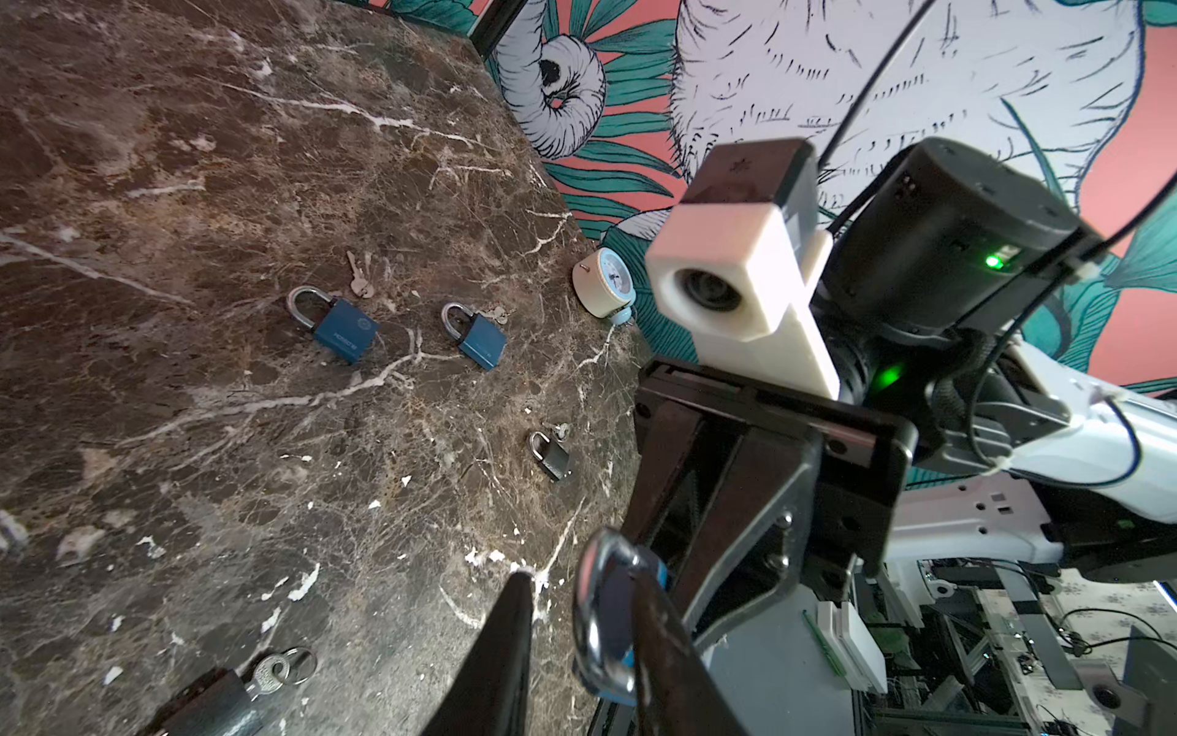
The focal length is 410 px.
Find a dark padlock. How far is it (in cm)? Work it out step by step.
Location: (549, 451)
Edge pixels: (531, 434), (566, 473)
Apparent size = sqrt((566 - 531)^2 + (473 - 434)^2) = 52 px
True size ≈ 5.3 cm
Depth = focal length * true size / apparent size = 410 * 5.3 / 52 = 41.8 cm
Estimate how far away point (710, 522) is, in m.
0.128
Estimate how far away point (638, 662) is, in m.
0.079
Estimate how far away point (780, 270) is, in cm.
10.7
